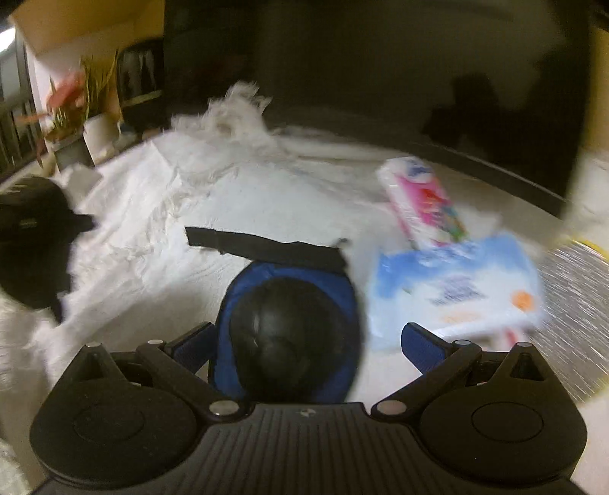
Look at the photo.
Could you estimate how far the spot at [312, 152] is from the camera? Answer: 33.4 cm
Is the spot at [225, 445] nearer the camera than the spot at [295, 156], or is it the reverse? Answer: the spot at [225, 445]
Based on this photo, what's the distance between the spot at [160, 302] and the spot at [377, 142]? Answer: 25.7 cm
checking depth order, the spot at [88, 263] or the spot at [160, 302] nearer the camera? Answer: the spot at [160, 302]
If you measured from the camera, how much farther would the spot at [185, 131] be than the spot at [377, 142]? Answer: 14.7 cm
